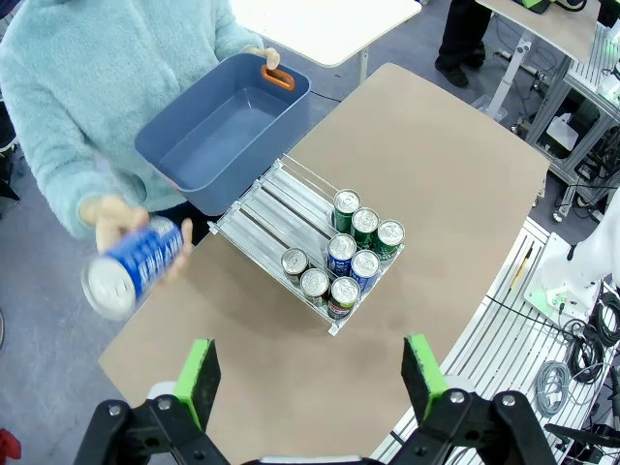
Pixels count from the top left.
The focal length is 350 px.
(1) Quick one: depth of pixel (413, 271)?
a: 42.5 centimetres
b: 74.6 centimetres
Solution: b
(2) camera to pixel (108, 49) distance pls
a: 84.9 centimetres
b: 46.9 centimetres
Solution: b
(3) How far from the camera would you say pixel (450, 192) is?
a: 170.4 centimetres
b: 81.5 centimetres
Solution: b
(4) Please tell me the depth of pixel (480, 251) as seen from the camera.
a: 37.7 centimetres
b: 75.4 centimetres
c: 150.8 centimetres
Solution: b
(5) how about pixel (408, 287), is it farther than 200 centimetres from the camera
a: No
b: Yes
Solution: a
